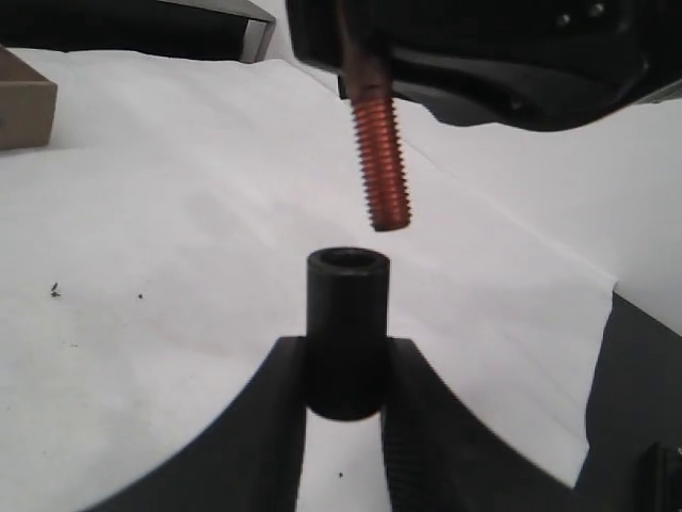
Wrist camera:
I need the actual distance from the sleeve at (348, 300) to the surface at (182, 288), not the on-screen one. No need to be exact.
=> Approximately 10 inches
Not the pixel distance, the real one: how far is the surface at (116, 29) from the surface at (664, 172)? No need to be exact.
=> Approximately 25 inches
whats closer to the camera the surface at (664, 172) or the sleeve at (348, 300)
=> The sleeve at (348, 300)
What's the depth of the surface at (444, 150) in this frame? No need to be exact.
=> Approximately 28 inches
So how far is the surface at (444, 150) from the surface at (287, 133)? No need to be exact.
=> Approximately 9 inches
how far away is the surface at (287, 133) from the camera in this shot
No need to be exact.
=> Approximately 24 inches
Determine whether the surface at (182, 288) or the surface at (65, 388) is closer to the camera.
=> The surface at (65, 388)
